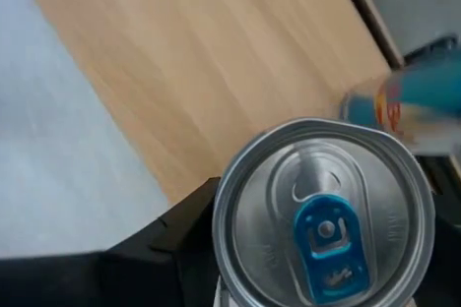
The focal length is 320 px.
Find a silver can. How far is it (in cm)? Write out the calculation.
Pixel: (324, 213)
Edges: (213, 219), (433, 219)
Apparent size = 433 − 213 = 220 px
True size ≈ 5.2 cm
Depth = focal length × true size ÷ apparent size = 320 × 5.2 ÷ 220 = 7.6 cm
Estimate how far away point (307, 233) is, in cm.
7.3
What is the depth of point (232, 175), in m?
0.075
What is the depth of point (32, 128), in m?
0.252
